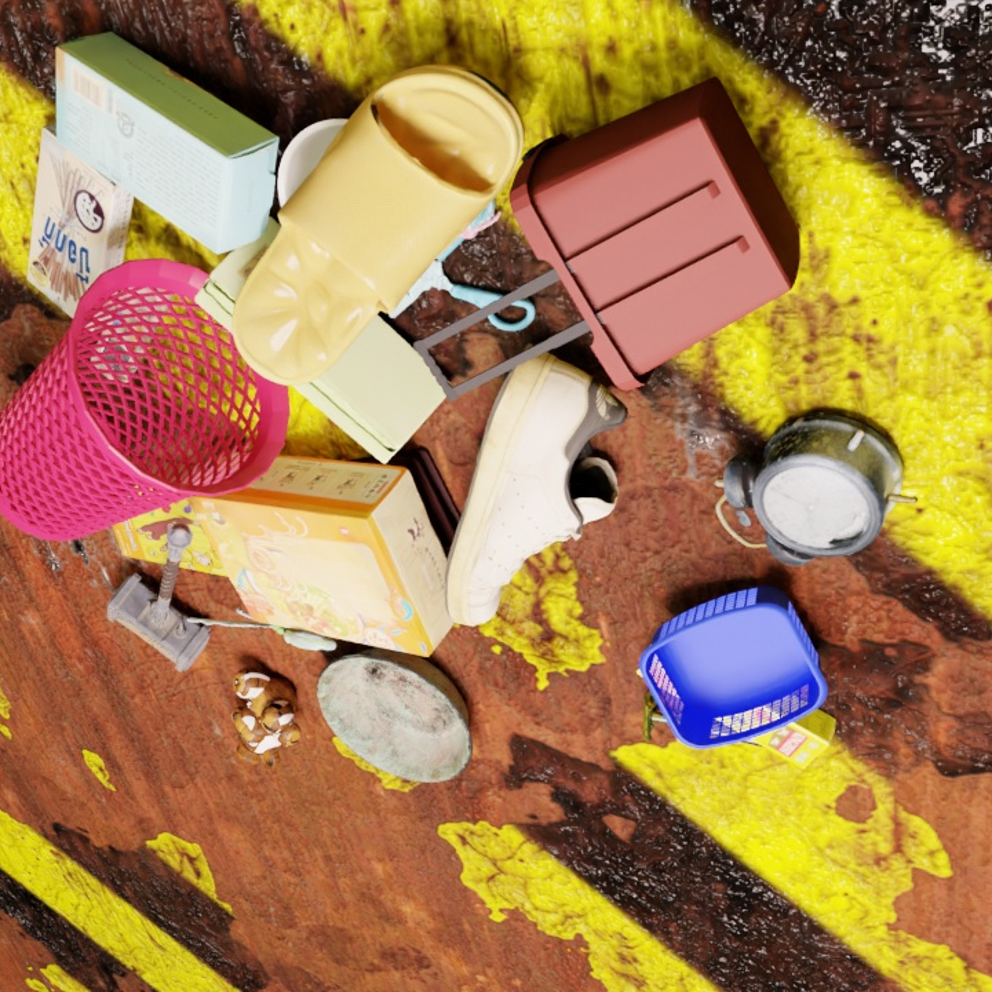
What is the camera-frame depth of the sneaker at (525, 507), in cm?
91.8
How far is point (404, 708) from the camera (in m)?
1.145
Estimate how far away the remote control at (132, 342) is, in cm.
104.1
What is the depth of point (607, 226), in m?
0.685
